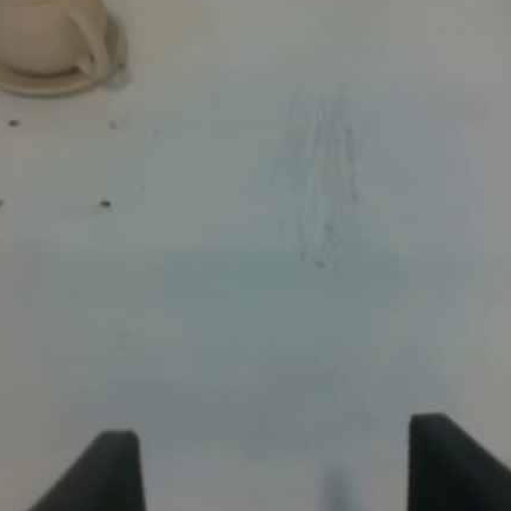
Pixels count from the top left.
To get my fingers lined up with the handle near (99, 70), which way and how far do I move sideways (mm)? 89 mm to the left
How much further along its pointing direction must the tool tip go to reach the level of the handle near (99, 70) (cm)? 42.2 cm
